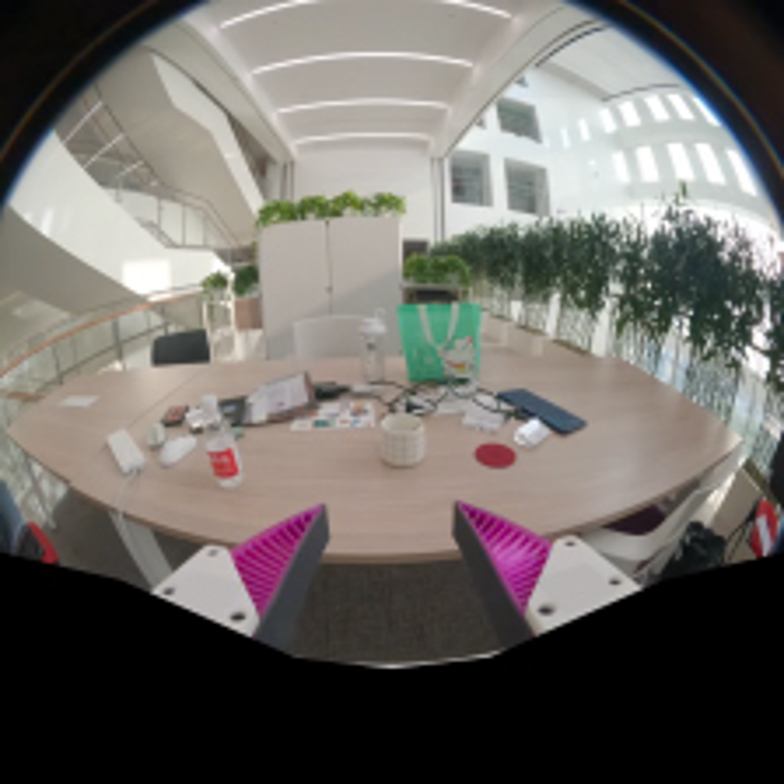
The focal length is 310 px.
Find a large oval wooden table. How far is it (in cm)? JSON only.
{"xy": [351, 484], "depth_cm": 52.4}
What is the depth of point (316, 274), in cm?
290.3
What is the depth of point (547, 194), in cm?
530.3
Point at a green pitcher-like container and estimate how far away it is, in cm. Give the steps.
Location: (435, 337)
Edges: (404, 343), (477, 343)
Size in the image = 477 − 404 = 73 px
Physical size ≈ 22.5 cm
Distance = focal length × physical size / size in the image = 310 × 22.5 / 73 = 95.5 cm
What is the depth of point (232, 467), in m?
0.484
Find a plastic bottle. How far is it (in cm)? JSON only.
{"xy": [222, 460], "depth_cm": 47.1}
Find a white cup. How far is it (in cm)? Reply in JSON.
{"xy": [404, 439], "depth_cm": 55.4}
